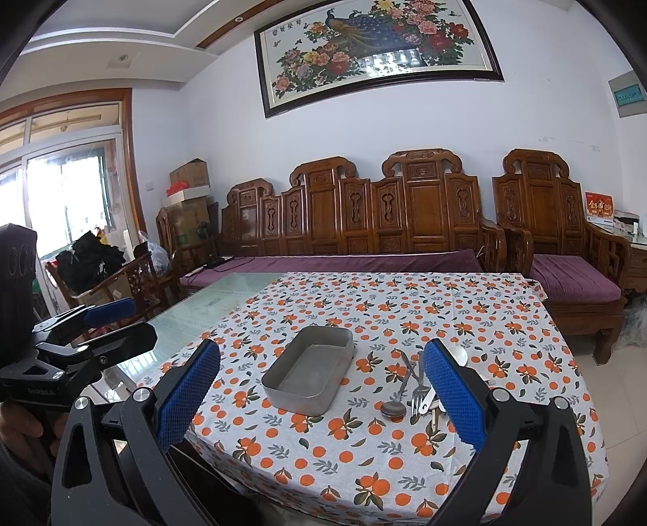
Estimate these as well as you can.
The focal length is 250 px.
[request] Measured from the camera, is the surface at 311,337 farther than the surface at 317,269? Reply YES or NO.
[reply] NO
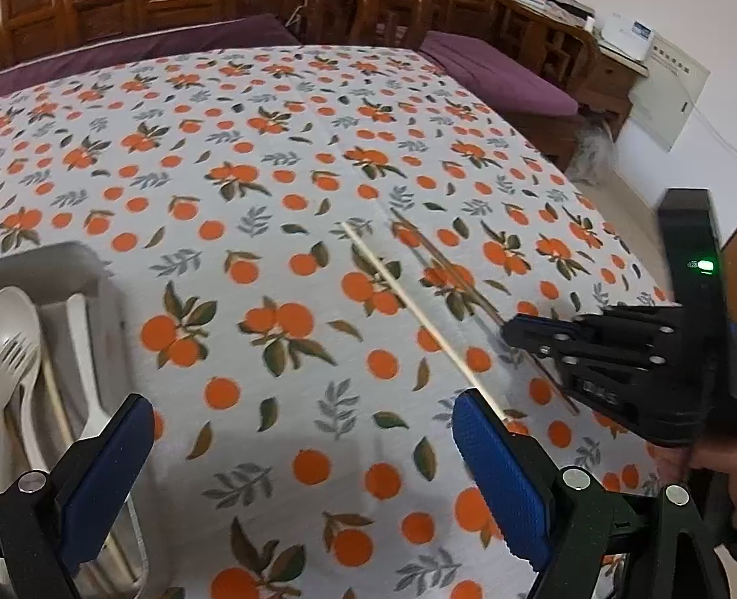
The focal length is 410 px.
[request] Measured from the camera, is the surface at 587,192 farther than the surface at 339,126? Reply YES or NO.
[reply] YES
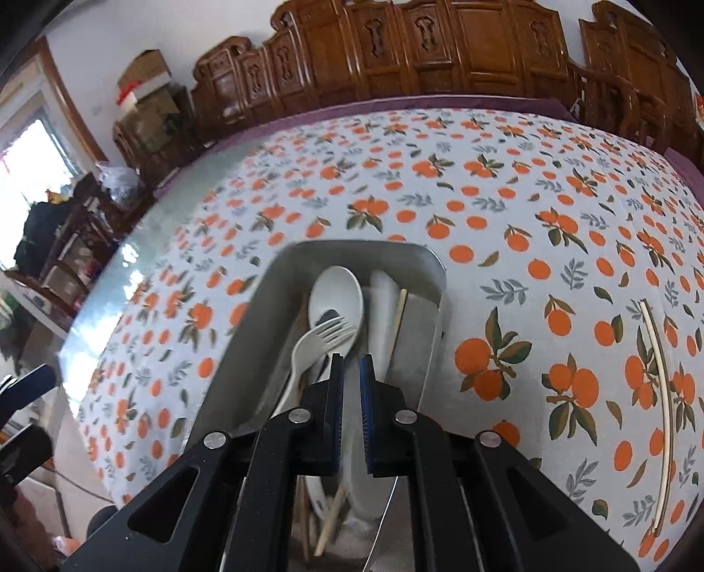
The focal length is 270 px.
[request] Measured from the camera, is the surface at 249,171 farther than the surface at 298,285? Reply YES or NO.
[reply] YES
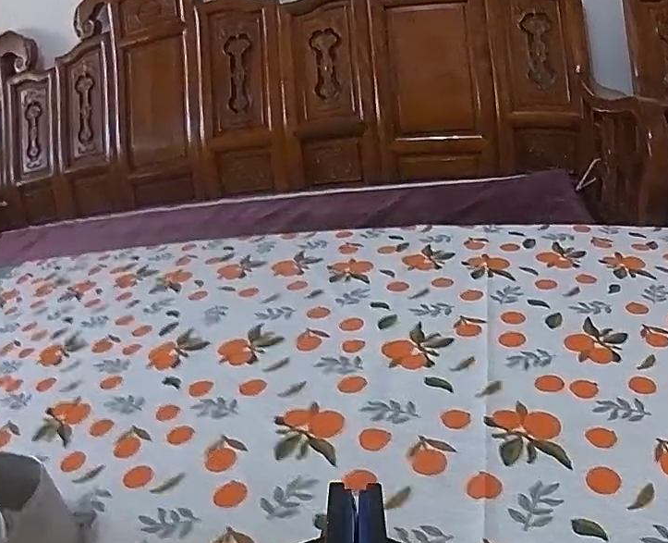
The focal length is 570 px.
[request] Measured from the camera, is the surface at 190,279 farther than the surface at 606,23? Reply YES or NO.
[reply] NO
